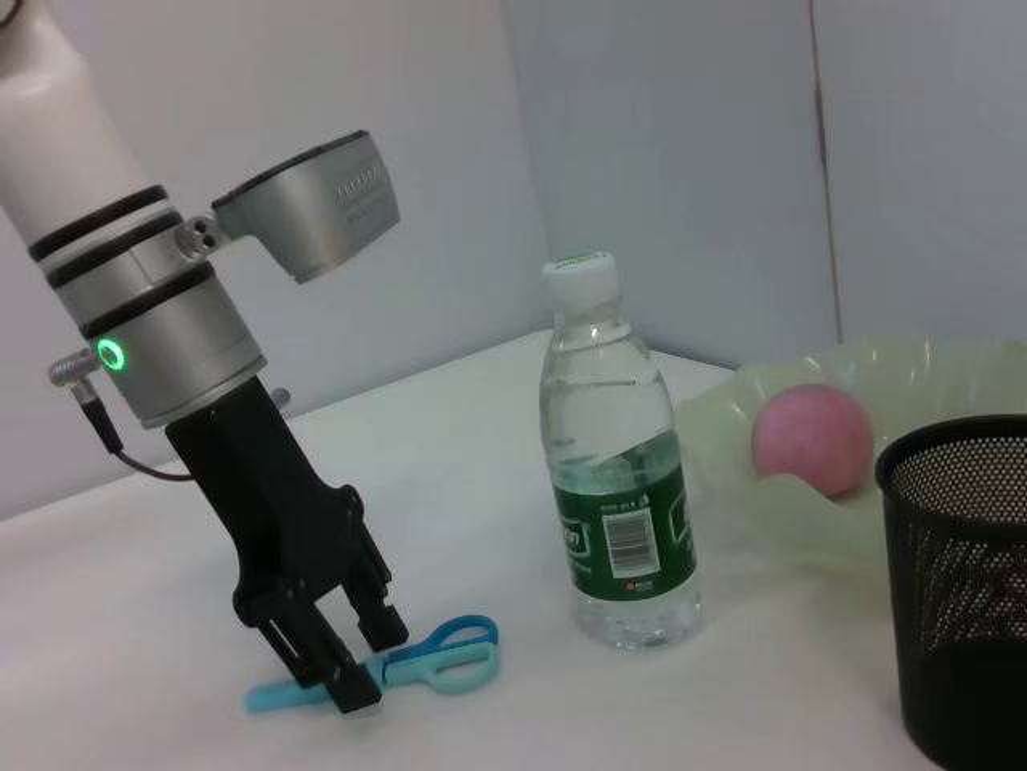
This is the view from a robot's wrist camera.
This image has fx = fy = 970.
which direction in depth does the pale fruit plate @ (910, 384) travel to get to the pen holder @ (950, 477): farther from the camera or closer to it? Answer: closer
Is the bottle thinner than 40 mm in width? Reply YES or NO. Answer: NO
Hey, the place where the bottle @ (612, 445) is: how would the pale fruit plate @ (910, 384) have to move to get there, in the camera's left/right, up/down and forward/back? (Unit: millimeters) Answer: 187 mm to the left, 26 mm down, 157 mm back
